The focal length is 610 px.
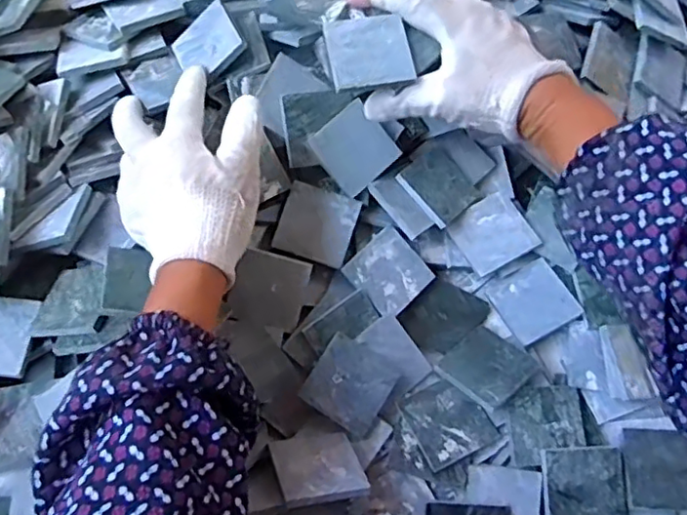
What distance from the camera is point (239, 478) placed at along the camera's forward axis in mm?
292

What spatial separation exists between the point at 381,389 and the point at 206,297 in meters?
0.132

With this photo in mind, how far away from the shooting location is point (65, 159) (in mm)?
424

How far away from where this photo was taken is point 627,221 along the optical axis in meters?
0.311

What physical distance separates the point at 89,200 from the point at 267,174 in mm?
124

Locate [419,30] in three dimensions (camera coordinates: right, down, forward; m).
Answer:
(0.048, -0.143, 0.390)

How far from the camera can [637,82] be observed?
0.486m

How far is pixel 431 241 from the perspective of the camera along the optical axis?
0.444 metres

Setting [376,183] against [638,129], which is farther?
[376,183]

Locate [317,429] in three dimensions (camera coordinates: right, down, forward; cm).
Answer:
(-1.6, 10.9, 38.5)

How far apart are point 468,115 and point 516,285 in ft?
0.430

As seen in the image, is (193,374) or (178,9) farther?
(178,9)

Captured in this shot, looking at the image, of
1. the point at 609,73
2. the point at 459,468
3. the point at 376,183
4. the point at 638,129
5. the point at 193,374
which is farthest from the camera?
the point at 609,73

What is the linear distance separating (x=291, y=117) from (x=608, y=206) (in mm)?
209

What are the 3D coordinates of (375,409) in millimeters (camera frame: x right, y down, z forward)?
(20, 97, 388)

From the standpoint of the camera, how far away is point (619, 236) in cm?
31.4

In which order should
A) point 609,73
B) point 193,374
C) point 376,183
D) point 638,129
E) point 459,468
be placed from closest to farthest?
1. point 193,374
2. point 638,129
3. point 459,468
4. point 376,183
5. point 609,73

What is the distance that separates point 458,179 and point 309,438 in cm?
21.3

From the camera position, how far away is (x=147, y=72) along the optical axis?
434 mm

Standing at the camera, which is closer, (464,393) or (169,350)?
(169,350)

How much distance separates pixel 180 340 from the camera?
0.297 m

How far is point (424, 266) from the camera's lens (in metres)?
0.429

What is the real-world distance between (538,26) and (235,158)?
0.889 feet
